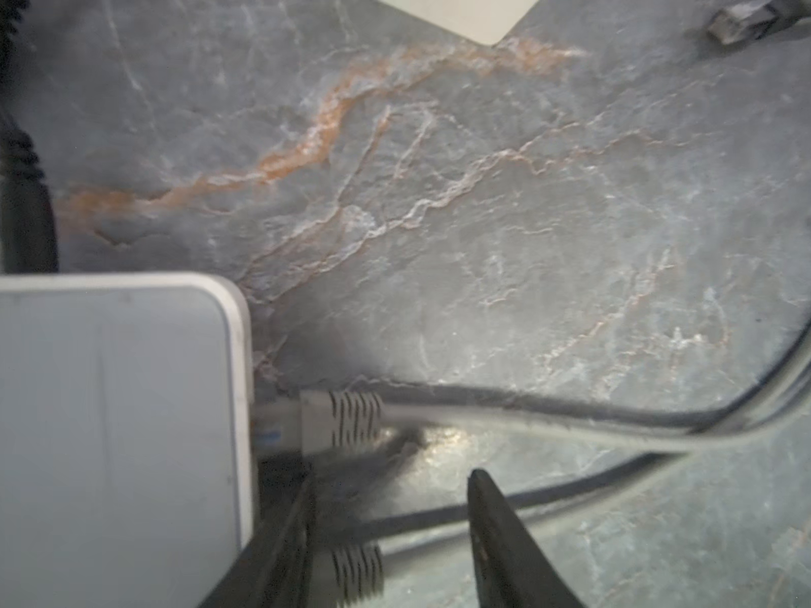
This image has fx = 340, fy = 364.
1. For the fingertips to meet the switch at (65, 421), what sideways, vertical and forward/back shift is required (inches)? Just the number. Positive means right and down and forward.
[-2.4, -1.5, -0.4]
